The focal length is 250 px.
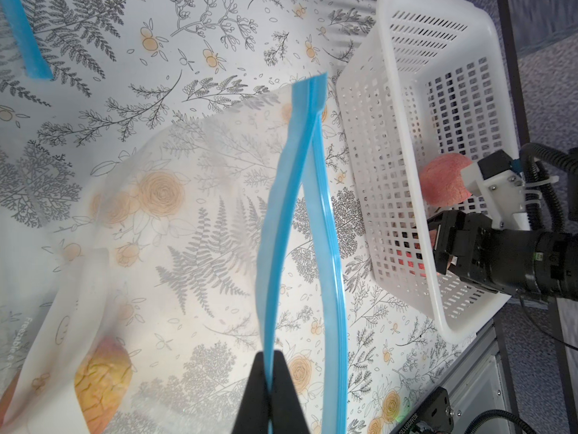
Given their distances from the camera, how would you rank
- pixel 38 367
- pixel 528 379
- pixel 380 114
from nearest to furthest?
pixel 38 367, pixel 380 114, pixel 528 379

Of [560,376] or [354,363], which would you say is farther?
[560,376]

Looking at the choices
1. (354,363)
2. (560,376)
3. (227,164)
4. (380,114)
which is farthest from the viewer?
(560,376)

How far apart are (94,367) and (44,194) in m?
0.12

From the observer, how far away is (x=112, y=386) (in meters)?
0.18

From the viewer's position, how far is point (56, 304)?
0.17 m

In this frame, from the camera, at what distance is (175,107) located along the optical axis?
232mm

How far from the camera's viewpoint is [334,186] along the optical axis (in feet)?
1.12

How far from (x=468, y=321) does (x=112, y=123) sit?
0.41 meters

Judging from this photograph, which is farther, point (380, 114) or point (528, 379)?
point (528, 379)

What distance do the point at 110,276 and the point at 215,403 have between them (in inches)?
5.85

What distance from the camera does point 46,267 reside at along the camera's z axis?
17.3 centimetres

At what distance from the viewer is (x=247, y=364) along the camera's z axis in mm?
259

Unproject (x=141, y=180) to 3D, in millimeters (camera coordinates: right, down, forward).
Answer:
(-130, -30, 213)

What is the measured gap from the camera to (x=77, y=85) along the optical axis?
190mm

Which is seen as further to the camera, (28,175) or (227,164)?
(227,164)

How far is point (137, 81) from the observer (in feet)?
0.70

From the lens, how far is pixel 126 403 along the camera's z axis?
198 millimetres

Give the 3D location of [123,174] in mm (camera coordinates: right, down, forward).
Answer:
(-142, -34, 205)

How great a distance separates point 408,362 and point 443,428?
130 mm

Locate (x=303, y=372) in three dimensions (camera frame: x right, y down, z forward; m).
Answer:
(0.016, 0.168, 0.298)

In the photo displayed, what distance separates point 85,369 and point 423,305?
1.019 feet

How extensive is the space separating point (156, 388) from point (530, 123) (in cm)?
62.9
